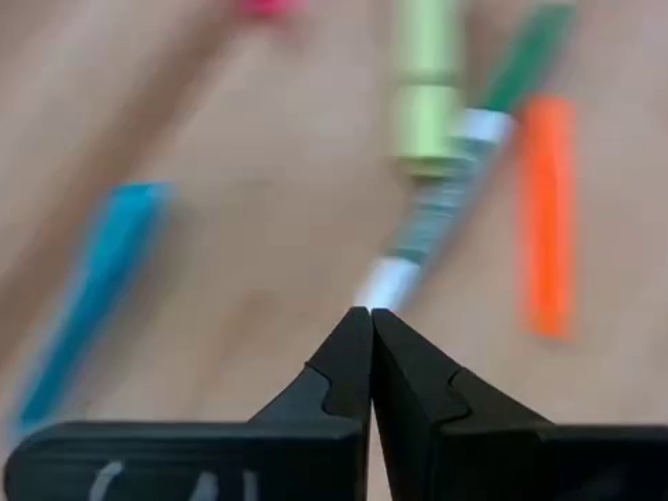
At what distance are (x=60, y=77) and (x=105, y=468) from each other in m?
0.138

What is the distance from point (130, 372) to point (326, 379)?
10.4 cm

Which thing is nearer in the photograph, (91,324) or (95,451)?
(95,451)

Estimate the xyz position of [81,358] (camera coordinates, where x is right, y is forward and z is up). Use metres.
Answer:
(-0.079, 0.140, -0.034)

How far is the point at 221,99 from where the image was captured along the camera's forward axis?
5.74 inches

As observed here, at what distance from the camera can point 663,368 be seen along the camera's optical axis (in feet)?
0.634

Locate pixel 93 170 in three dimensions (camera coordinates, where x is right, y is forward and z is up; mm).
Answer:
(-75, 140, 25)

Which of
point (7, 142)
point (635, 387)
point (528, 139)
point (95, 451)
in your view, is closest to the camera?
point (95, 451)

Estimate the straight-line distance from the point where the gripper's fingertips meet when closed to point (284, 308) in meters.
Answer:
0.054

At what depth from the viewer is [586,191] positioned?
17.7cm

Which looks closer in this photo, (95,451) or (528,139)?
(95,451)

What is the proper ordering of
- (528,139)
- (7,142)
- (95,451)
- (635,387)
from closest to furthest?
(95,451), (7,142), (528,139), (635,387)

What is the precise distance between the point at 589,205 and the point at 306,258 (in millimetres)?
115

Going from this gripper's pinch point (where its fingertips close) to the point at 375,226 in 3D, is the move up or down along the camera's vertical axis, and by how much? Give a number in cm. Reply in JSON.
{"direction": "up", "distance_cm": 2.9}

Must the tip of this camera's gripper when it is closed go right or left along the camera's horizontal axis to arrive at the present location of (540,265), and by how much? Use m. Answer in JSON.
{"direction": "right", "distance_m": 0.070}

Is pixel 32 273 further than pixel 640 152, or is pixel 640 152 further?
pixel 640 152

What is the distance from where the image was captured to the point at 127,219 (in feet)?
0.450

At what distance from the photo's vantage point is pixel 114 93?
0.456ft

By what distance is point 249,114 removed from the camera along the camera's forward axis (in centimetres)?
14.8

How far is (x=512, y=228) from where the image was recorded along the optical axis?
17.2 centimetres

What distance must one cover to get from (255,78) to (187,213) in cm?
4.9

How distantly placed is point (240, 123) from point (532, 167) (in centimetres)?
10.9

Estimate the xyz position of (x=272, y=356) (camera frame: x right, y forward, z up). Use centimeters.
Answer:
(-2.2, 15.7, -3.7)

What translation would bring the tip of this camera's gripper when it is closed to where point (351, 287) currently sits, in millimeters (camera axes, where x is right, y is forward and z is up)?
(-4, 51, 7)

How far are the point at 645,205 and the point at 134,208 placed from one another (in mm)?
195

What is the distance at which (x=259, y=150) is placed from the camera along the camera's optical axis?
15.0 cm

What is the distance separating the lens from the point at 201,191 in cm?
14.7
